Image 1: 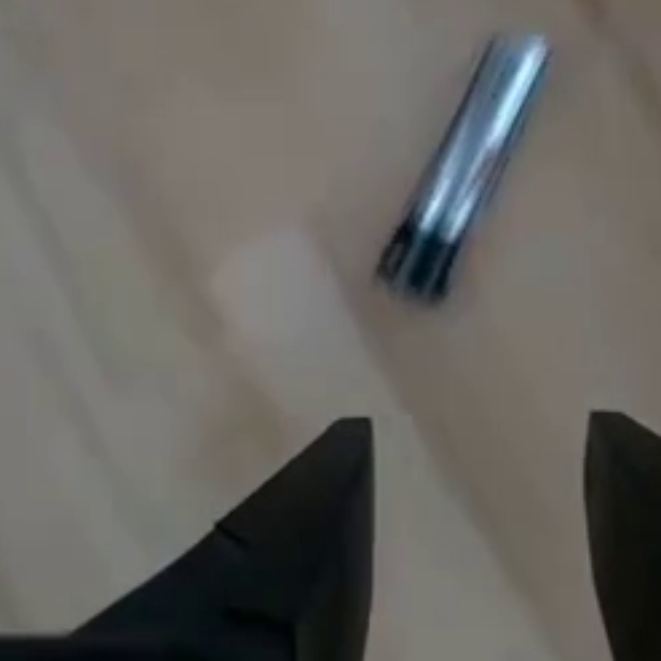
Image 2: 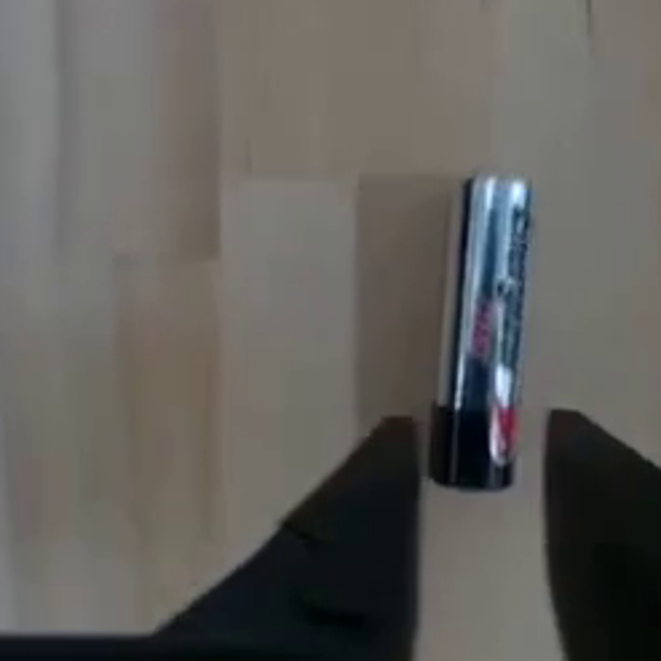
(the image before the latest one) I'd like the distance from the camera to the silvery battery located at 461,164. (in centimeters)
15.3 centimeters

